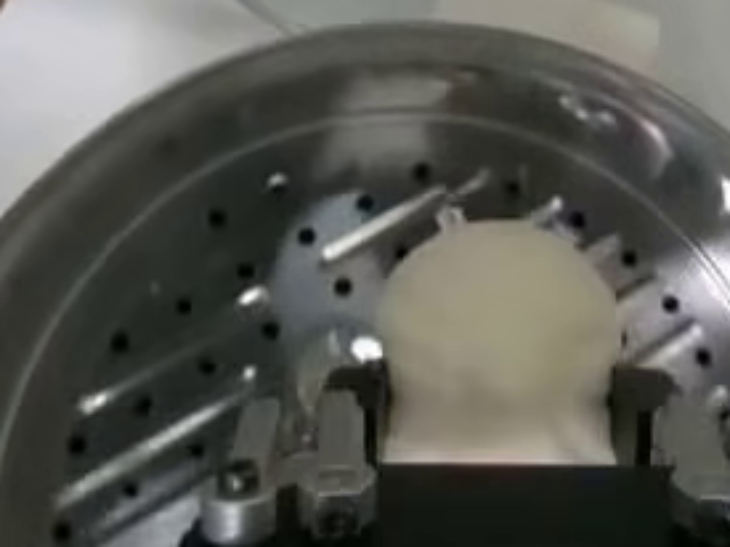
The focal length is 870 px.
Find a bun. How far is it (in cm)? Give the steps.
Location: (495, 335)
Edges: (380, 335), (622, 335)
Size in the image = 622 - 380 = 242 px
True size ≈ 6.5 cm
Distance from the camera = focal length · true size / size in the image = 870 · 6.5 / 242 = 23.4 cm
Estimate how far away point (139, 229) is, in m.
0.306
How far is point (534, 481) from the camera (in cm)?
15.7
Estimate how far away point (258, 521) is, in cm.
14.3
